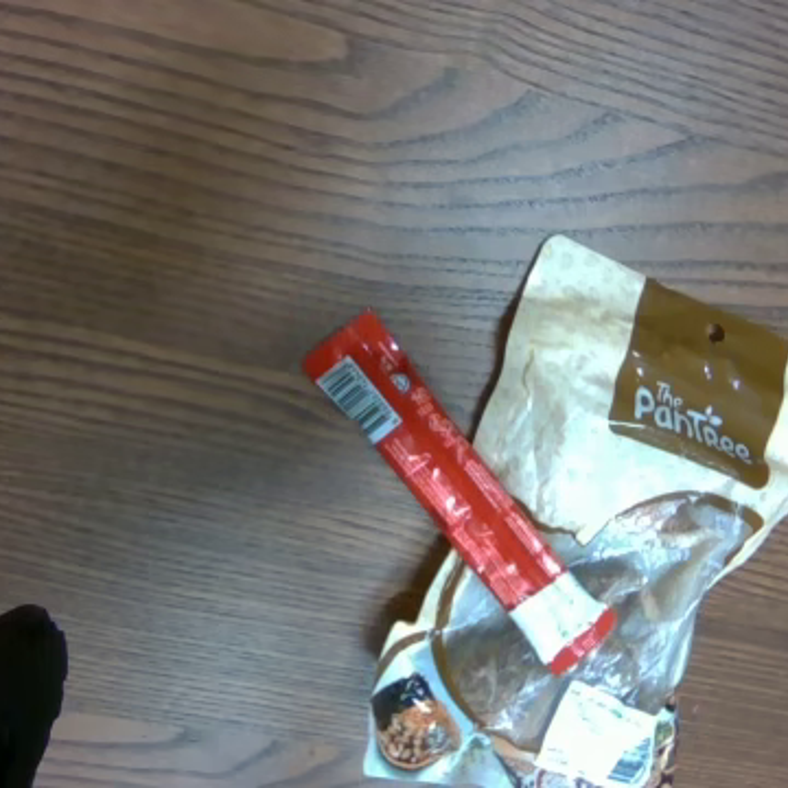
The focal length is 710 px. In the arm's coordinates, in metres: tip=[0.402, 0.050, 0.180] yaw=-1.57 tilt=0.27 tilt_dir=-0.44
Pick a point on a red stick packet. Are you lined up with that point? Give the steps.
Red stick packet: pixel (357, 368)
Spot straight below the gripper: (375, 386)
Gap right in the image ≈ -0.007 m
Gap up in the image ≈ 0.007 m
Image right, in the arm's axes = (cos(yaw), sin(yaw)) = (cos(-1.57), sin(-1.57)) = (0.001, -1.000)
Image up, in the arm's axes = (-sin(yaw), cos(yaw)) = (1.000, 0.001)
Move = gap right × image right + gap up × image up = -0.007 × (0.001, -1.000) + 0.007 × (1.000, 0.001) = (0.007, 0.007) m
Goal = tip + move = (0.402, 0.050) + (0.007, 0.007) = (0.409, 0.057) m
Distance to move = √(0.007² + 0.007²) = 0.010 m
Lined up (within 0.02 m)? 0.010 < 0.02, so yes
